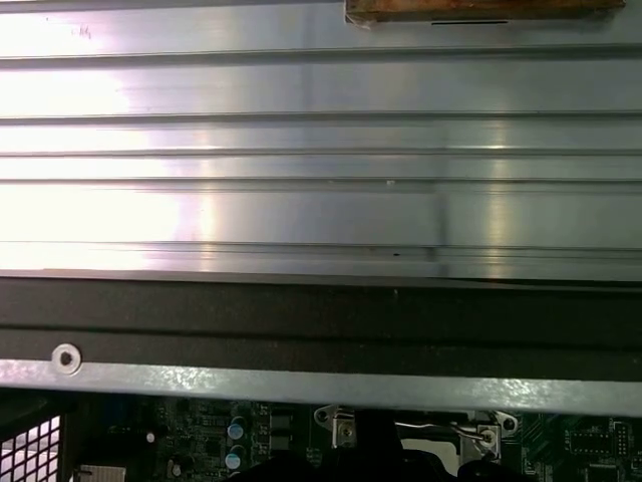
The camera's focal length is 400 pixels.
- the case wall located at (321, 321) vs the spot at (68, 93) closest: the case wall located at (321, 321)
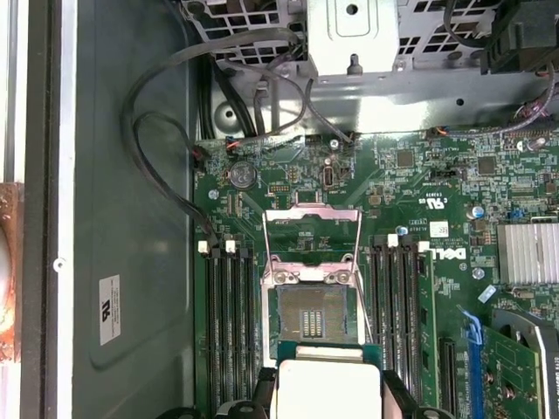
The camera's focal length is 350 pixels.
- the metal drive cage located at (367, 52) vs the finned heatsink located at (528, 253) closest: the metal drive cage
